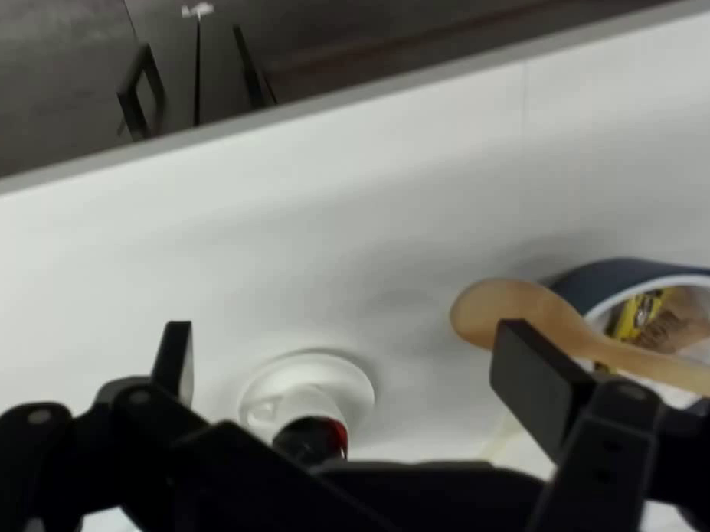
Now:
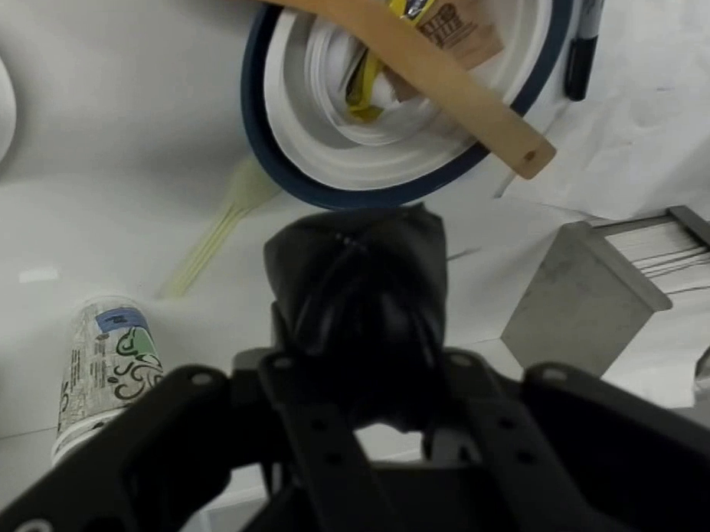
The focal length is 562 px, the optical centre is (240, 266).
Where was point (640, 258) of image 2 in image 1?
out of view
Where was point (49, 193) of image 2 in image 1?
[380, 437]
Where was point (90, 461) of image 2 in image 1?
on the gripper
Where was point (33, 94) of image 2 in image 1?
[377, 387]
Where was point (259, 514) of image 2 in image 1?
on the gripper
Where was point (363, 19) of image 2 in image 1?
[608, 356]
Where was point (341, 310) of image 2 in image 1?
moved
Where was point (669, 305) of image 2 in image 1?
out of view
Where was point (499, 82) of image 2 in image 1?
out of view
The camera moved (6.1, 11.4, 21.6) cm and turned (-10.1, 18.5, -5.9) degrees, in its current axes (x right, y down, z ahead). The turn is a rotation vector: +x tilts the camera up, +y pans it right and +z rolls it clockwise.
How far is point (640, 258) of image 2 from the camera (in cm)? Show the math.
Same point in image 1: out of view, so can't triangulate
Depth by eye ≈ 49.7 cm
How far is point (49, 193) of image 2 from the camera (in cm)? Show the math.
Same point in image 1: (380, 437)
Lens distortion: small
With the camera's turn undone = (380, 437) rotated by (10.1, -18.5, 5.9) degrees = (182, 334)
Shift in y = 334 - 193 = 141 px
Pixels from centre = 334 - 266 = 68 px
Depth = (focal length × move down - pixels from centre × move ahead) / shift = (562 × 11.4 - 68 × 21.6) / 141 = (6406.8 - 1468.8) / 141 = 4938 / 141 = 35.0 cm
